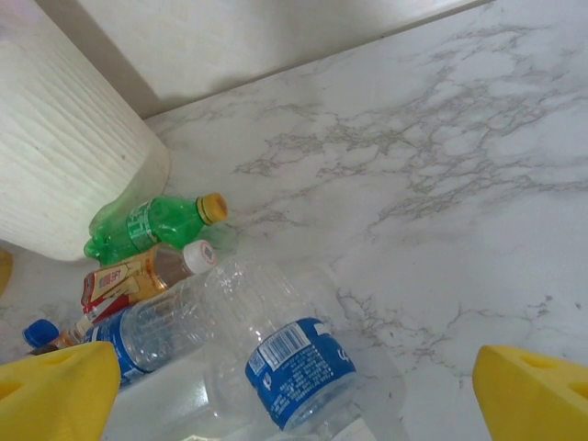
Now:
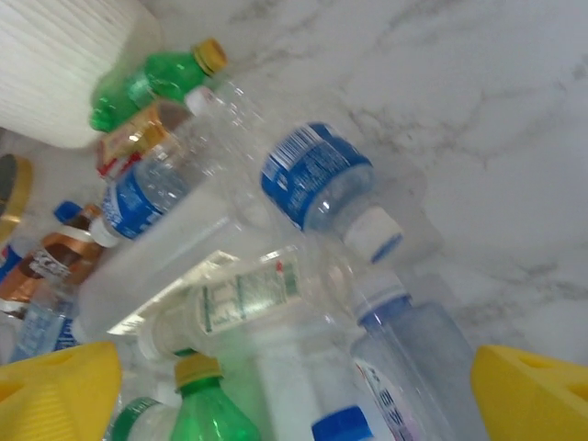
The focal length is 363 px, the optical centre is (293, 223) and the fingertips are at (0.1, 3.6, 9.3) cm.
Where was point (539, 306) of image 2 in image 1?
out of view
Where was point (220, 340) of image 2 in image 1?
out of view
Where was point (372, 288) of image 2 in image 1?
out of view
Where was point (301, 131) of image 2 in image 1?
[290, 330]
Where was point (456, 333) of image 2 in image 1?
out of view
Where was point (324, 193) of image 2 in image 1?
[306, 404]
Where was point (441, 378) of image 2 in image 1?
out of view
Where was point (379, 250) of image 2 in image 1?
out of view
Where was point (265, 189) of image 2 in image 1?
[249, 378]
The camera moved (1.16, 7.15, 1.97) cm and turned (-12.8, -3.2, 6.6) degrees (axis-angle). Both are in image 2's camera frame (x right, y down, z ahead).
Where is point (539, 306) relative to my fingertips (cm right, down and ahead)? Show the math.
In image 1: out of view, so can't triangulate
Depth ≈ 18.6 cm
Right of the camera = (x - centre x) * depth / focal length = (539 - 293) * 18.6 / 363 = 12.6 cm
Down from the camera = (y - centre y) * depth / focal length = (306 - 223) * 18.6 / 363 = 4.3 cm
Offset = (right, down, depth) - fingertips = (12.6, 4.3, 18.6) - (0.1, 3.6, 9.3) = (12.5, 0.7, 9.3) cm
If I closed now, would that point be between the fingertips? no
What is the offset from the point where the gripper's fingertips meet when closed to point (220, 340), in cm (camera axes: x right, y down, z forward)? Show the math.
In image 1: out of view, so can't triangulate
Depth ≈ 21.3 cm
Right of the camera = (x - centre x) * depth / focal length = (220 - 293) * 21.3 / 363 = -4.3 cm
Down from the camera = (y - centre y) * depth / focal length = (340 - 223) * 21.3 / 363 = 6.9 cm
Offset = (right, down, depth) - fingertips = (-4.3, 6.9, 21.3) - (0.1, 3.6, 9.3) = (-4.4, 3.3, 12.0) cm
If I closed now, would that point be between the fingertips? no
